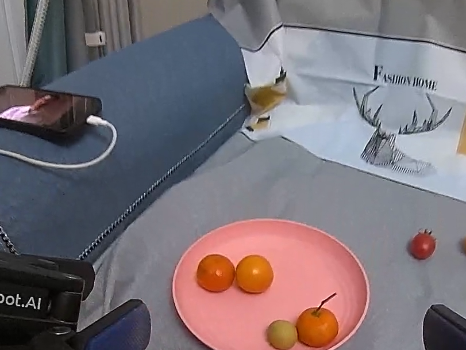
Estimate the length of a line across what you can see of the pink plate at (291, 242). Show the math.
True size ≈ 20.0 cm
Edge pixels: (171, 293), (369, 293)
Apparent size = 369 - 171 = 198 px
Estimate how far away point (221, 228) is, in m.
0.488
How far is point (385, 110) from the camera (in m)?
0.752
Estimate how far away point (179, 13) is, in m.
1.061
